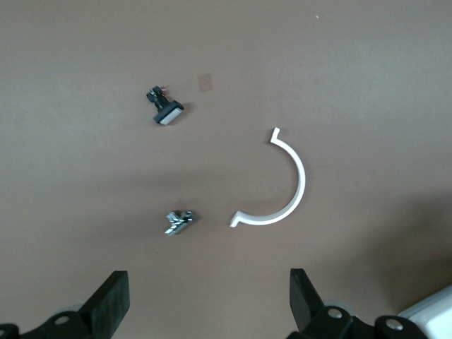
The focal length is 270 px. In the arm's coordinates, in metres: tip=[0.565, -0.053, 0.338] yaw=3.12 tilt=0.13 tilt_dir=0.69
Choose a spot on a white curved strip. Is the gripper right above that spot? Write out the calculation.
White curved strip: at (241, 217)
Going straight down, the gripper lands at: (240, 174)
Gap right in the picture ≈ 0.000 m
Gap up in the picture ≈ -0.076 m
Picture right, in the arm's axes = (cos(yaw), sin(yaw)) = (cos(3.12), sin(3.12)) = (-1.000, 0.022)
Picture up, in the arm's axes = (-sin(yaw), cos(yaw)) = (-0.022, -1.000)
Move = gap right × picture right + gap up × picture up = 0.000 × (-1.000, 0.022) + (-0.076) × (-0.022, -1.000) = (0.002, 0.076) m
Target = tip + move = (0.565, -0.053) + (0.002, 0.076) = (0.567, 0.023) m
Distance to move = √(0.002² + 0.076²) = 0.076 m
Lined up (within 0.02 m)? 0.076 ≥ 0.02, so no
